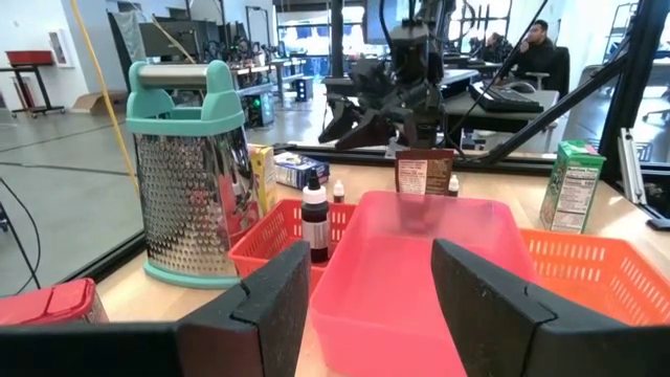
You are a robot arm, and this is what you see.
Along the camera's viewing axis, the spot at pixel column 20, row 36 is 450.7 centimetres out.
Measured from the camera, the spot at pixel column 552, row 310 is 6.2 centimetres away.
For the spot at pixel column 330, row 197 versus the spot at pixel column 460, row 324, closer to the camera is the spot at pixel column 460, row 324.
